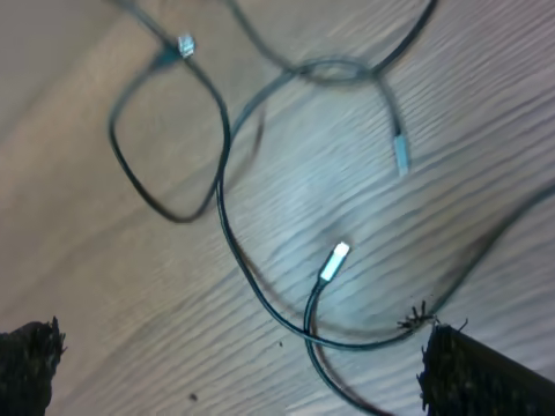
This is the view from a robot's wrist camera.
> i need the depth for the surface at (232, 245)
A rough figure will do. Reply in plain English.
Its depth is about 31 centimetres.
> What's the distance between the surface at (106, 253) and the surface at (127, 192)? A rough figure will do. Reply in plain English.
Best guess: 6 centimetres.
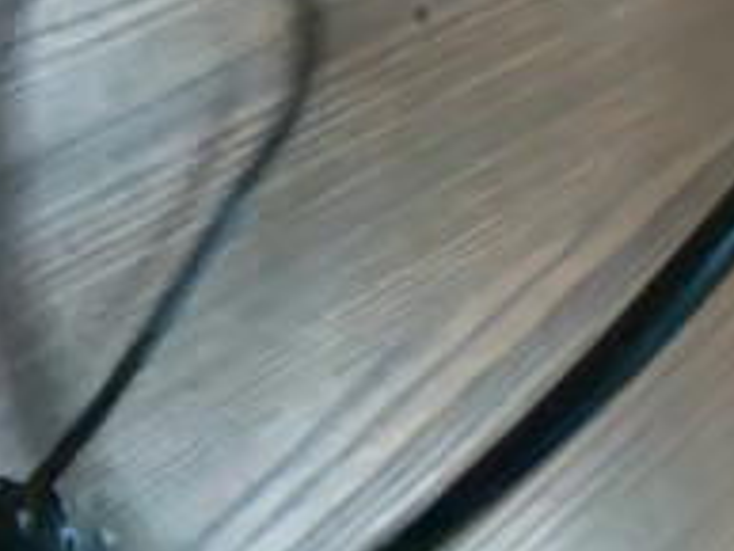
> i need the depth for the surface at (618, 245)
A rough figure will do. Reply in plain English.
Its depth is about 38 centimetres.
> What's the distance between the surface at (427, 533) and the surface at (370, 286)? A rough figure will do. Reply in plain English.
Best guess: 8 centimetres.
